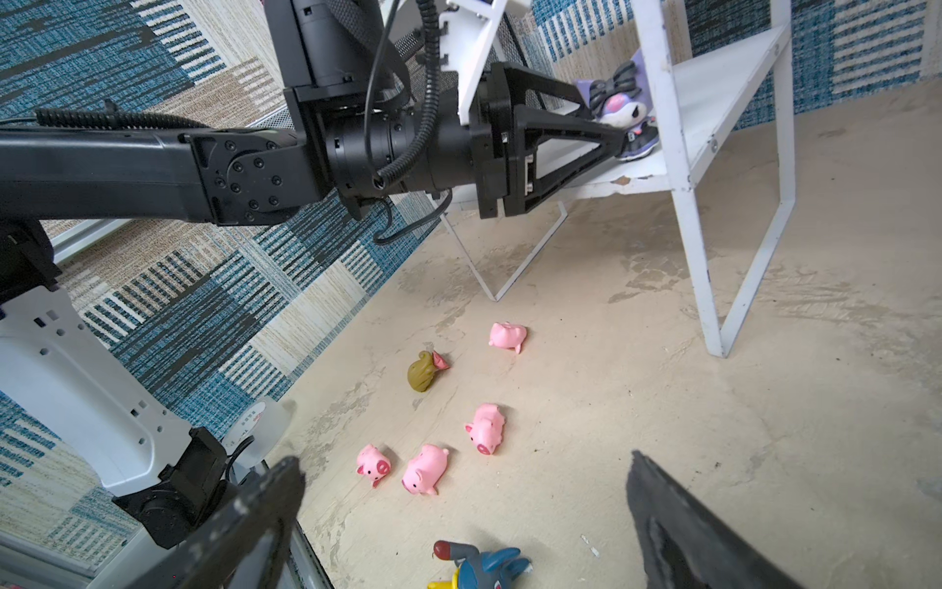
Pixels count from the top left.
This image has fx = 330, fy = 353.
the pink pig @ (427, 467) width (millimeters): 34
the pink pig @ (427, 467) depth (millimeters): 321
